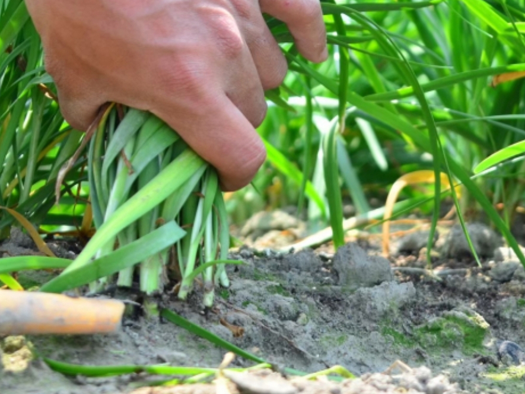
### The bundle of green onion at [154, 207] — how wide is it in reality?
Edge to edge, the bundle of green onion at [154, 207] spans 67 millimetres.

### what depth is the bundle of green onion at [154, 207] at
Relative to the camera, the bundle of green onion at [154, 207] sits at a depth of 504 millimetres.

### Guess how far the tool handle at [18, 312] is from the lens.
Relative to the camera, the tool handle at [18, 312] sits at a depth of 433 millimetres.

